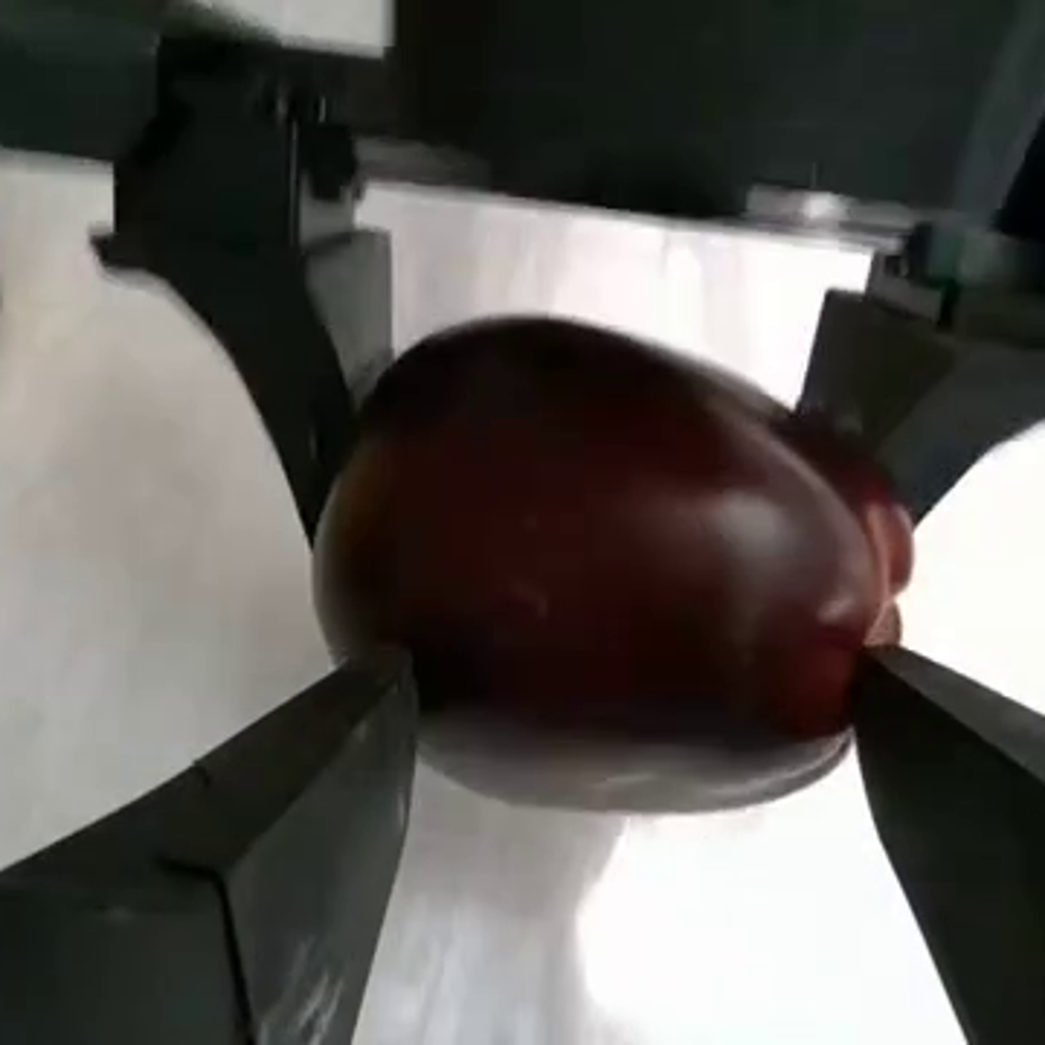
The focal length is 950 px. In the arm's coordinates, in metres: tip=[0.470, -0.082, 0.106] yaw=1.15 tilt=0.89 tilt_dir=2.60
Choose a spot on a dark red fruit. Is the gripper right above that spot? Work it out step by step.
Dark red fruit: pixel (596, 582)
Spot straight below the gripper: (641, 686)
Gap right in the picture ≈ -0.007 m
Gap up in the picture ≈ 0.009 m
Picture right, in the arm's axes = (cos(yaw), sin(yaw)) = (cos(1.15), sin(1.15)) = (0.408, 0.913)
Picture up, in the arm's axes = (-sin(yaw), cos(yaw)) = (-0.913, 0.408)
Move = gap right × picture right + gap up × picture up = -0.007 × (0.408, 0.913) + 0.009 × (-0.913, 0.408) = (-0.011, -0.003) m
Goal = tip + move = (0.470, -0.082) + (-0.011, -0.003) = (0.459, -0.085) m
Length of the move = √((-0.011)² + (-0.003)²) = 0.011 m
Lined up (within 0.02 m)? 0.011 < 0.02, so yes
